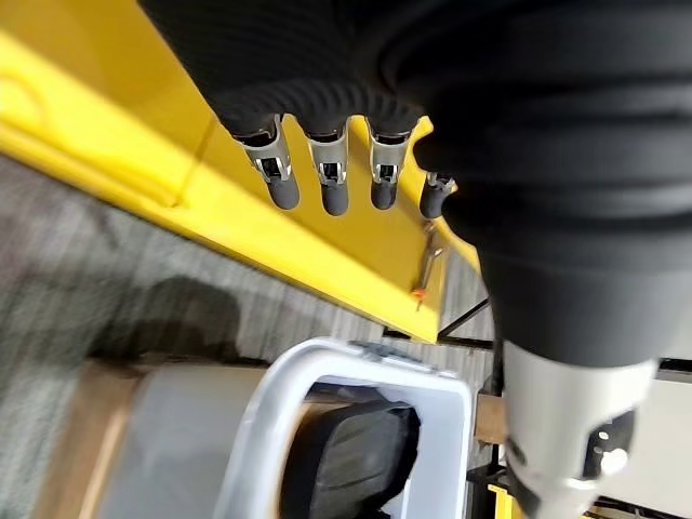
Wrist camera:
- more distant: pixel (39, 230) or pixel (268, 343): pixel (268, 343)
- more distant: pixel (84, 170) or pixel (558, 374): pixel (84, 170)
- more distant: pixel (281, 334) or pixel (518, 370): pixel (281, 334)
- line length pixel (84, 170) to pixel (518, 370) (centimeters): 52.6
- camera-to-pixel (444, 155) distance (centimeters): 6.1
